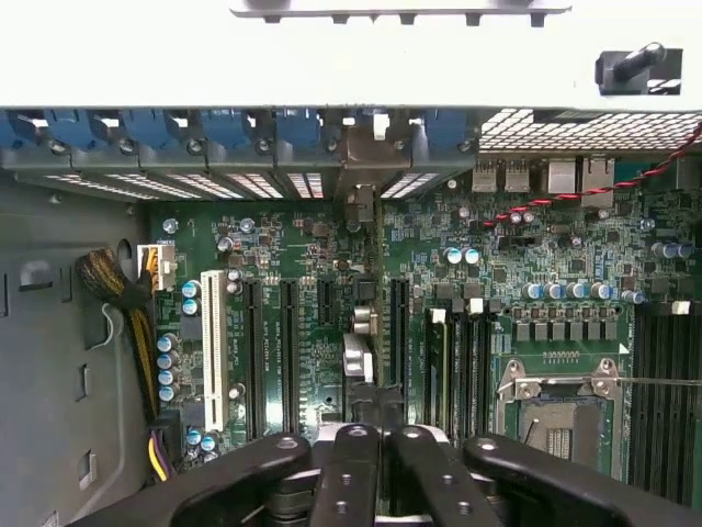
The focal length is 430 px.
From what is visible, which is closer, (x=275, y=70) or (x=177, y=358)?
(x=275, y=70)

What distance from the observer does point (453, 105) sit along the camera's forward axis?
0.301ft

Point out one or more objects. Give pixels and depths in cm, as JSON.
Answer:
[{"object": "green motherboard", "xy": [527, 246], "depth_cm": 23.9}]

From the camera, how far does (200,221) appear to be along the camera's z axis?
0.237 meters

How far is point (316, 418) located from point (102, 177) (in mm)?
166

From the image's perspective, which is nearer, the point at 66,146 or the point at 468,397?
the point at 66,146

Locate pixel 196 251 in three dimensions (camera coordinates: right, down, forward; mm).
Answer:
(-84, -9, 238)

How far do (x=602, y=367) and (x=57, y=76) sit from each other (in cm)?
28.2

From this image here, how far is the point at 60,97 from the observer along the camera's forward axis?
8.7 cm

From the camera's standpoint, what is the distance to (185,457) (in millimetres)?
239

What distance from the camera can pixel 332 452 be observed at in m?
0.100

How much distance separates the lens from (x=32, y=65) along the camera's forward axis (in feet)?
0.282

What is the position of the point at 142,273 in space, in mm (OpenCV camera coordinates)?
(-97, 2, 201)

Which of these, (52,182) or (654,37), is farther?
(52,182)

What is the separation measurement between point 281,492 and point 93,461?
0.143m

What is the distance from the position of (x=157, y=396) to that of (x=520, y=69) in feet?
0.773

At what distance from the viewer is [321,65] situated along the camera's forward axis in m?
0.089

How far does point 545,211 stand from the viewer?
0.802ft
